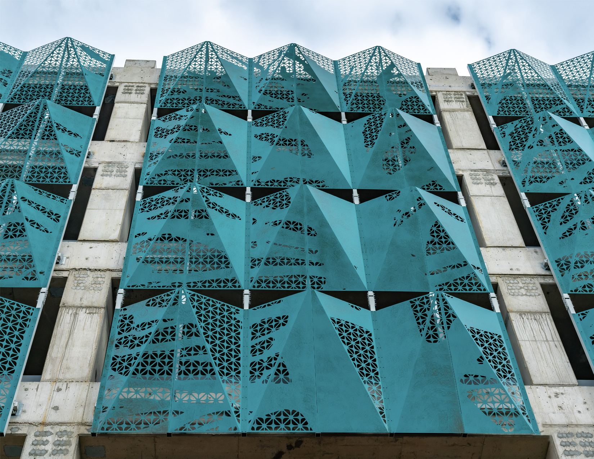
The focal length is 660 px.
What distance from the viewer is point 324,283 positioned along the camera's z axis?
18.0 meters

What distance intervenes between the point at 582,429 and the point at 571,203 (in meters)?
7.35

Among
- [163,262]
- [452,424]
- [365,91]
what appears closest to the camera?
[452,424]

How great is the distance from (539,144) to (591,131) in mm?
2816

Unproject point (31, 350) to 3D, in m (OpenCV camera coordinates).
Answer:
(-8.73, 3.97, 21.62)

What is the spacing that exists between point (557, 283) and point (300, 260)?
740cm

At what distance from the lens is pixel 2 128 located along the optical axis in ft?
73.5

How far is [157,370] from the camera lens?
52.2 feet

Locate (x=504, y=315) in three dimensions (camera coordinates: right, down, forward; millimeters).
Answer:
(5976, 2467, 18969)

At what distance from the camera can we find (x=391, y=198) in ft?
67.8

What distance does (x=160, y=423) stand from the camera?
14.9 m

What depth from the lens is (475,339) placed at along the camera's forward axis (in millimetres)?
16750

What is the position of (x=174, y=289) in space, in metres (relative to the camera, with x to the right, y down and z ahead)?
(-3.29, 1.62, 17.64)

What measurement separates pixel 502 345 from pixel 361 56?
597 inches

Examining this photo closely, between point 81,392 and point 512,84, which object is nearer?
point 81,392

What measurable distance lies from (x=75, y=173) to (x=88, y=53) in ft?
26.8

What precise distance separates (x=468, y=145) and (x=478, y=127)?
1.39 meters

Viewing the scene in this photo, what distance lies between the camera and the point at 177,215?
1931 centimetres

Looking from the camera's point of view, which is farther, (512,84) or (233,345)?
(512,84)

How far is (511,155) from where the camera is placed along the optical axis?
22828 mm

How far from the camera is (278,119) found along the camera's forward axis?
77.4ft

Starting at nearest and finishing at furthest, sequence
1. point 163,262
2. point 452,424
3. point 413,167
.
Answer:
point 452,424 → point 163,262 → point 413,167

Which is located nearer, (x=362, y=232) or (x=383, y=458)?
(x=383, y=458)
